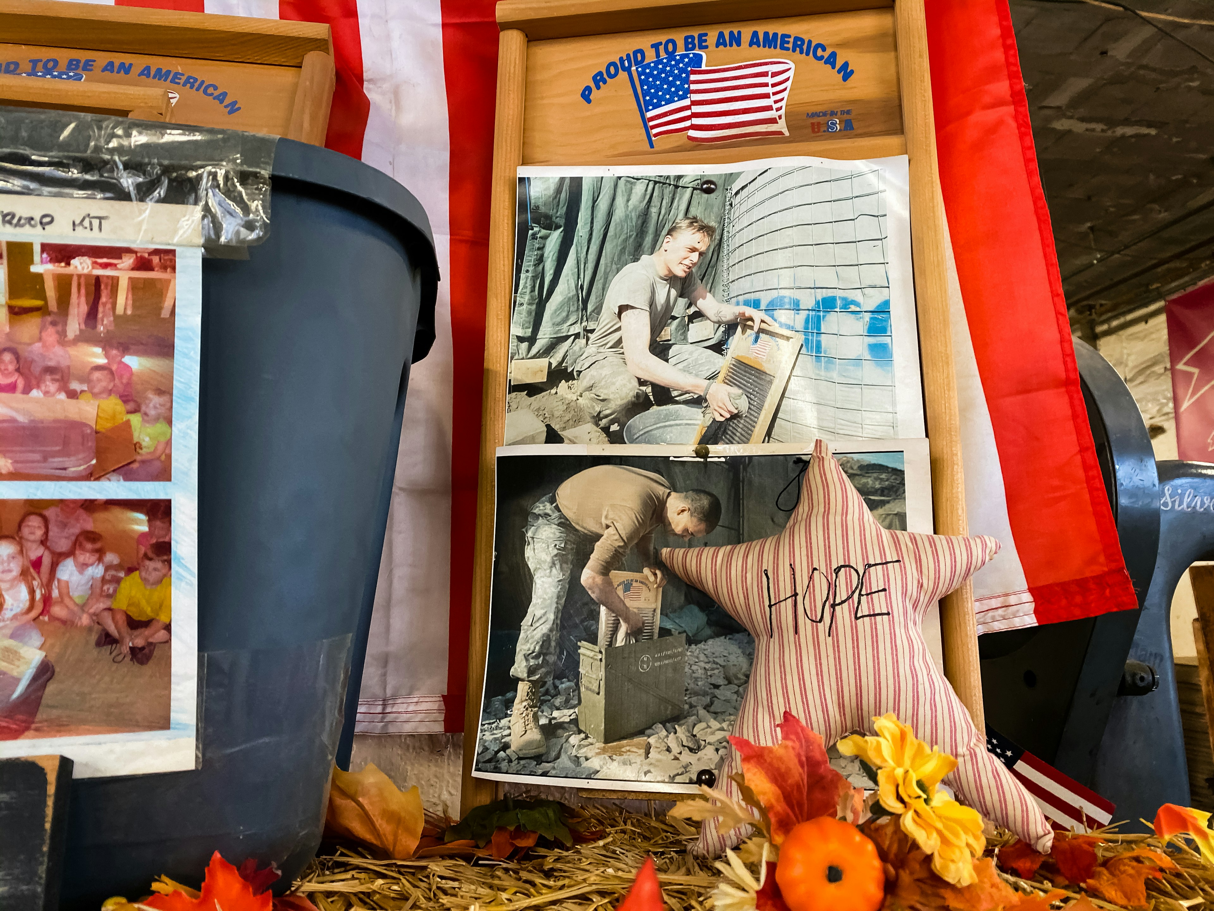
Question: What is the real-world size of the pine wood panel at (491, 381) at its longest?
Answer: 58.4 centimeters

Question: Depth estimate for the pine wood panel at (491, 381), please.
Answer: 65.2 centimeters

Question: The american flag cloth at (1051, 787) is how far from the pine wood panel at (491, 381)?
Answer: 51.4 centimeters

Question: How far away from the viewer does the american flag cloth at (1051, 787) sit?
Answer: 66.2 centimeters

